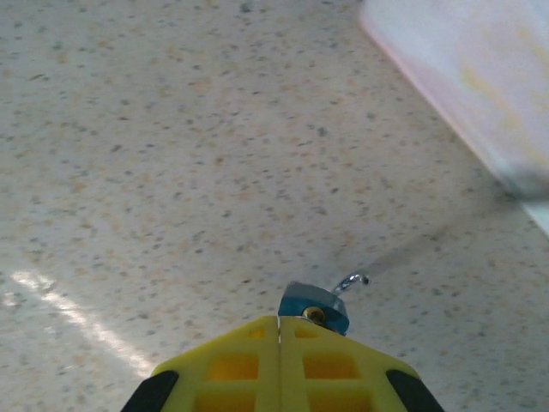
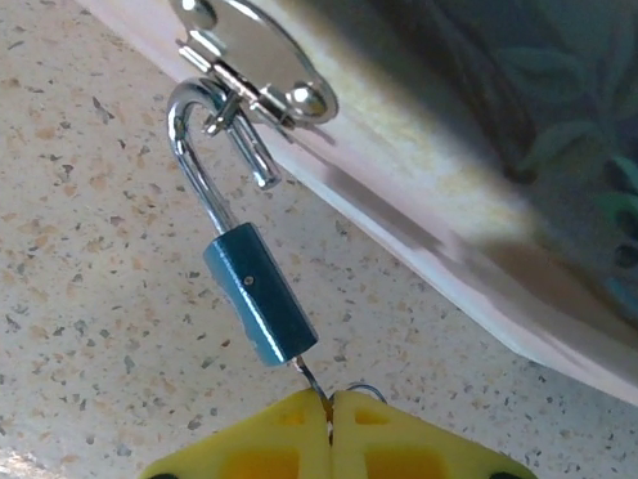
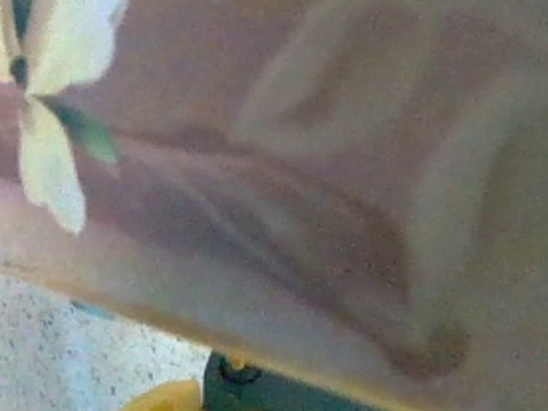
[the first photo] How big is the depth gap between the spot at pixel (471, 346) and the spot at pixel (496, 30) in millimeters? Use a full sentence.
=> Relative to the camera, the spot at pixel (471, 346) is deeper than the spot at pixel (496, 30) by 50 mm.
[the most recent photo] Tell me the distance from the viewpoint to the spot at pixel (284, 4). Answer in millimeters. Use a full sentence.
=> The camera is separated from the spot at pixel (284, 4) by 58 mm.
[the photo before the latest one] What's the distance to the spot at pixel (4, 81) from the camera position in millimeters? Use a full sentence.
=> The estimated depth of the spot at pixel (4, 81) from the camera is 118 mm.
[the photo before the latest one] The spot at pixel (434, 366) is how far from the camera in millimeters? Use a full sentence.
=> The spot at pixel (434, 366) sits 150 mm from the camera.
